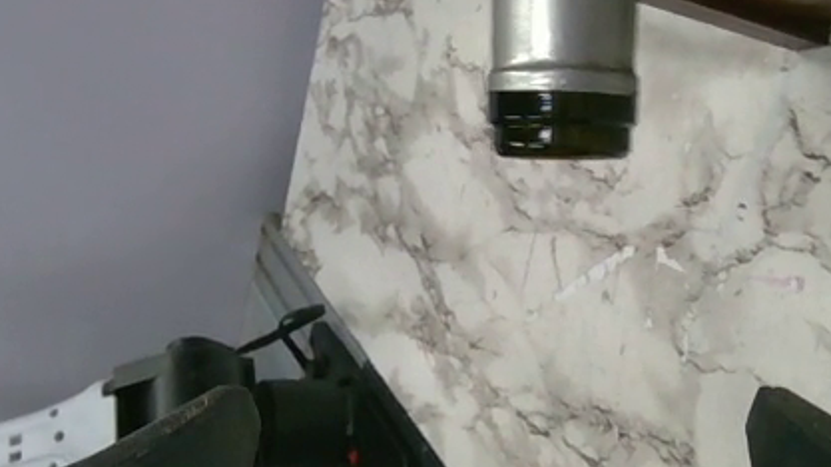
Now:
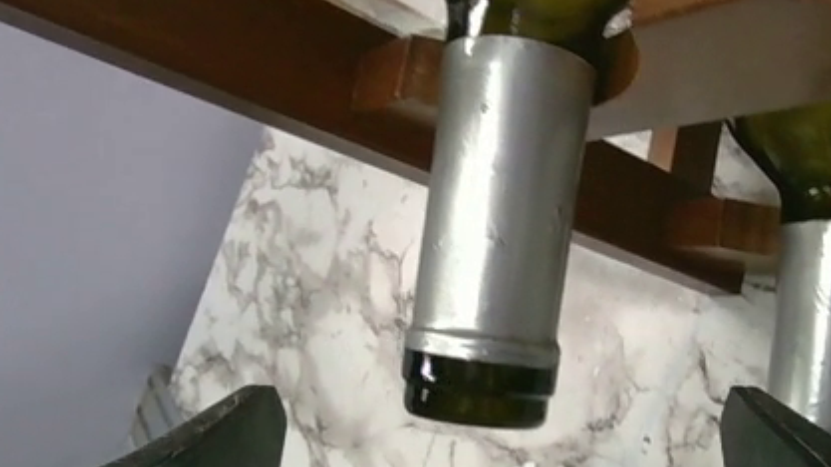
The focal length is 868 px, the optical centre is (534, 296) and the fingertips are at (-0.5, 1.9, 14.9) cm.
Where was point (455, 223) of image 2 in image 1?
out of view
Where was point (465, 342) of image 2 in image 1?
[543, 73]
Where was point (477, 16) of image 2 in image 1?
out of view
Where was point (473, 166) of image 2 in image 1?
out of view
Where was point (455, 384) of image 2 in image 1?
[538, 116]
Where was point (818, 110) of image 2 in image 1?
out of view
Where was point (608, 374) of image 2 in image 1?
[699, 147]
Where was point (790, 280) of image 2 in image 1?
out of view
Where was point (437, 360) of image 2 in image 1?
[519, 96]
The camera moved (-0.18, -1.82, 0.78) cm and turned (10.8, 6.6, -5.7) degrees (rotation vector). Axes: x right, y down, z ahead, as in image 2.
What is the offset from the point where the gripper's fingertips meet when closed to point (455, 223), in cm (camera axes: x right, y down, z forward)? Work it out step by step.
Same point in image 1: out of view, so can't triangulate
Depth: about 15.3 cm
Right of the camera = (x - centre x) * depth / focal length = (455 - 534) * 15.3 / 868 = -1.4 cm
Down from the camera = (y - centre y) * depth / focal length = (223 - 296) * 15.3 / 868 = -1.3 cm
Offset = (right, down, depth) - fingertips = (-1.4, -1.3, 15.3) - (-0.5, 1.9, 14.9) = (-0.9, -3.2, 0.4) cm
Between the fingers? no
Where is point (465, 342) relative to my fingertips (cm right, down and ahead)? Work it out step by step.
Same point in image 1: (543, 73)
Lens distortion: small
With the camera's turn undone = (543, 73) rotated by (-10.8, -6.6, 5.7) degrees = (457, 238)
Parallax in y = 238 - 342 = -104 px
Pixels from centre = 238 - 296 = -58 px
Depth = (focal length * move down - pixels from centre * move ahead) / parallax = (868 * (-1.82) - (-58) * 0.78) / (-104) = (-1579.76 - (-45.24)) / (-104) = -1534.52 / (-104) = 14.8 cm
Right of the camera = (x - centre x) * depth / focal length = (465 - 534) * 14.8 / 868 = -1.2 cm
Down from the camera = (y - centre y) * depth / focal length = (342 - 296) * 14.8 / 868 = 0.8 cm
Offset = (right, down, depth) - fingertips = (-1.2, 0.8, 14.8) - (-0.5, 1.9, 14.9) = (-0.7, -1.1, -0.1) cm
Between the fingers? maybe
